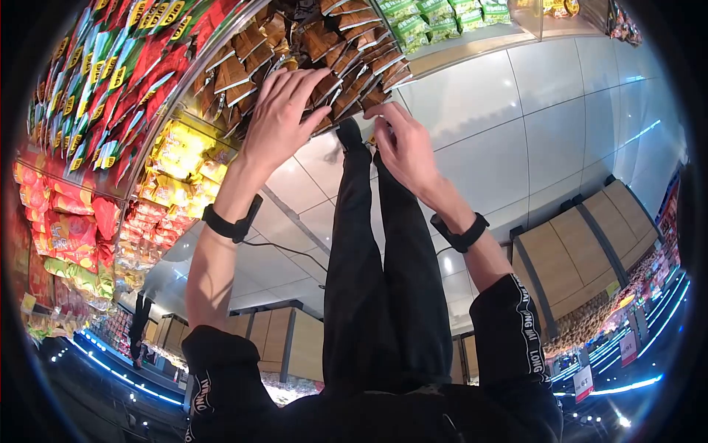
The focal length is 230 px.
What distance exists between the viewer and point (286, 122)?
9.48 inches

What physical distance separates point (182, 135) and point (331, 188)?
979 mm

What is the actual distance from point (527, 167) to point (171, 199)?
65.27 inches

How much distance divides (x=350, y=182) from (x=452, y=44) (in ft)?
2.106

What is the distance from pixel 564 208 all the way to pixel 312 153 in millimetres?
2014

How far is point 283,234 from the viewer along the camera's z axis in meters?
1.534

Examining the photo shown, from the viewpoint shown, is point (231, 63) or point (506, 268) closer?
point (231, 63)

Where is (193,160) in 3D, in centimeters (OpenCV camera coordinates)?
(-30.4, -11.6, 34.7)

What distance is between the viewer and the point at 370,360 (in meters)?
0.436

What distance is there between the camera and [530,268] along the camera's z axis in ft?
3.824

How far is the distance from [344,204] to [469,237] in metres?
0.540

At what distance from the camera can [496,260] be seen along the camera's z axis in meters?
0.288

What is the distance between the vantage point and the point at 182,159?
33.2 centimetres

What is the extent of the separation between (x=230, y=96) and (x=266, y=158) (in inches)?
5.35

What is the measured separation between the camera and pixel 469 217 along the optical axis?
0.295 meters

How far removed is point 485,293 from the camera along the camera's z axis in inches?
12.26

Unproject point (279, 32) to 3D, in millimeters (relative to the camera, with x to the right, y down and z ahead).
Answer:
(-107, -280, 234)

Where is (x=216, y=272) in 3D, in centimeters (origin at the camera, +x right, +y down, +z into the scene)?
(-18.1, 6.9, 25.7)

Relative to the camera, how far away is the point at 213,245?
253mm
